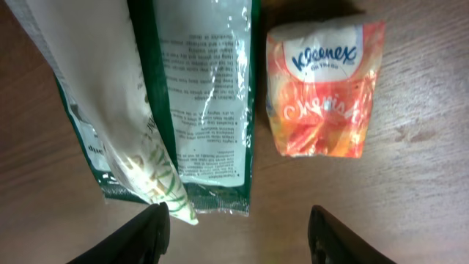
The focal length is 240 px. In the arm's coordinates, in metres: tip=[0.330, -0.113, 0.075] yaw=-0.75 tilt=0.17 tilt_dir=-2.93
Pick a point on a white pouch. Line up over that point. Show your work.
White pouch: at (132, 147)
Spot straight below the gripper: (244, 123)
Offset right in the image ≈ -0.054 m
Offset up in the image ≈ 0.010 m, ignoring height (the point only appears below the landing spot because of the viewpoint)
Image right, in the arm's axes = (cos(yaw), sin(yaw)) = (cos(-0.75), sin(-0.75)) = (0.732, -0.682)
Image up, in the arm's axes = (-sin(yaw), cos(yaw)) = (0.682, 0.732)
Move = offset right · image right + offset up · image up = -0.054 · (0.732, -0.682) + 0.010 · (0.682, 0.732) = (-0.033, 0.044) m
Target = tip + move = (0.330, -0.113) + (-0.033, 0.044) = (0.297, -0.069) m
Length of the move = √((-0.033)² + 0.044²) = 0.055 m
Lined up before moving (within 0.02 m)? 0.055 ≥ 0.02, so no
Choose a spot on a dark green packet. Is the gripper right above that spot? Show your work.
Dark green packet: at (212, 95)
Spot straight below the gripper: (244, 123)
Offset right in the image ≈ -0.020 m
Offset up in the image ≈ 0.020 m
Image right, in the arm's axes = (cos(yaw), sin(yaw)) = (cos(-0.75), sin(-0.75)) = (0.732, -0.682)
Image up, in the arm's axes = (-sin(yaw), cos(yaw)) = (0.682, 0.732)
Move = offset right · image right + offset up · image up = -0.020 · (0.732, -0.682) + 0.020 · (0.682, 0.732) = (-0.001, 0.028) m
Target = tip + move = (0.330, -0.113) + (-0.001, 0.028) = (0.329, -0.085) m
Length of the move = √((-0.001)² + 0.028²) = 0.028 m
Lined up (within 0.02 m)? 0.028 ≥ 0.02, so no
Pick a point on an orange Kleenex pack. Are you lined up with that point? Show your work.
Orange Kleenex pack: at (322, 92)
Spot straight below the gripper: (244, 123)
Offset right in the image ≈ 0.041 m
Offset up in the image ≈ 0.030 m
Image right, in the arm's axes = (cos(yaw), sin(yaw)) = (cos(-0.75), sin(-0.75)) = (0.732, -0.682)
Image up, in the arm's axes = (-sin(yaw), cos(yaw)) = (0.682, 0.732)
Move = offset right · image right + offset up · image up = 0.041 · (0.732, -0.682) + 0.030 · (0.682, 0.732) = (0.050, -0.006) m
Target = tip + move = (0.330, -0.113) + (0.050, -0.006) = (0.380, -0.119) m
Length of the move = √(0.050² + (-0.006)²) = 0.050 m
Lined up (within 0.02 m)? 0.050 ≥ 0.02, so no
